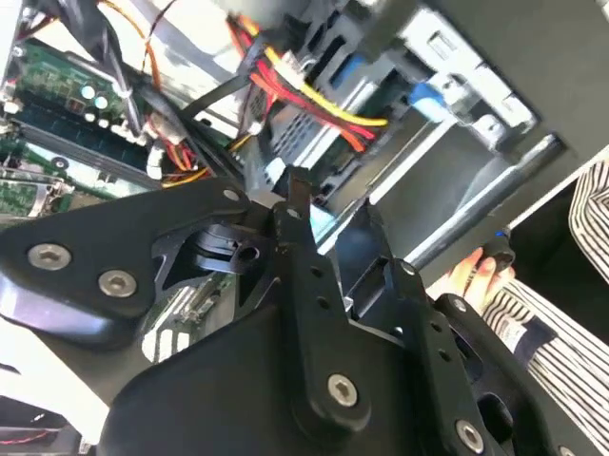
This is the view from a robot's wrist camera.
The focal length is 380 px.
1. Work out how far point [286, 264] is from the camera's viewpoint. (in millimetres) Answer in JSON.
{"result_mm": 90}
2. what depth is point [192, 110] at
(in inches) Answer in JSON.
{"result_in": 10.0}
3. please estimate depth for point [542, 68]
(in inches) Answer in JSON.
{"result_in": 5.5}
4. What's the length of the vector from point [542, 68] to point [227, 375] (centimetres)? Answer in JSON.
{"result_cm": 15.3}
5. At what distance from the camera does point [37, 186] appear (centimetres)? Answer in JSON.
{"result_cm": 29.6}
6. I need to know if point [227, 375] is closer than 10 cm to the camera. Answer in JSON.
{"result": true}
